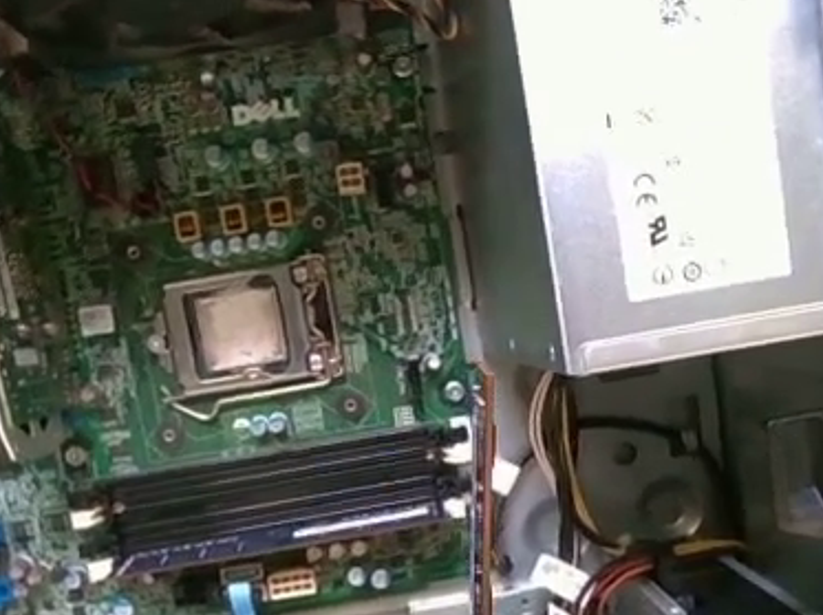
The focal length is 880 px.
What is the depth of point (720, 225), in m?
0.218
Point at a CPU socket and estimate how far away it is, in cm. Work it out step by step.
Pixel: (248, 331)
Edges: (168, 349), (335, 315)
Span in the image = √((335 - 168)² + (349 - 315)²) = 170 px
Real span ≈ 6.8 cm
Depth = focal length × real span / span in the image = 880 × 6.8 / 170 = 35.2 cm
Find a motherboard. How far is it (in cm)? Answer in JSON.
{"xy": [144, 298], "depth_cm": 35.1}
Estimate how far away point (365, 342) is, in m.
0.359
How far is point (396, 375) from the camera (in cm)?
36.1
